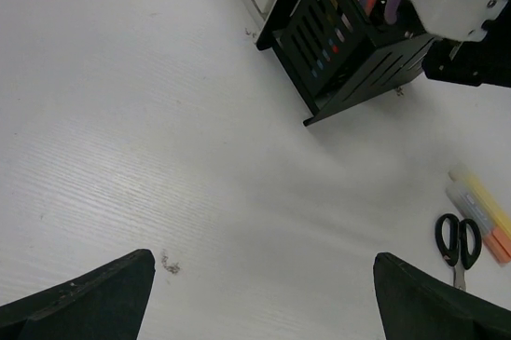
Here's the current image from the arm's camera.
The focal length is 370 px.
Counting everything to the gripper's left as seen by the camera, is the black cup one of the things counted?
No.
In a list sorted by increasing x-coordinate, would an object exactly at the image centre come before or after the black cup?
Before.
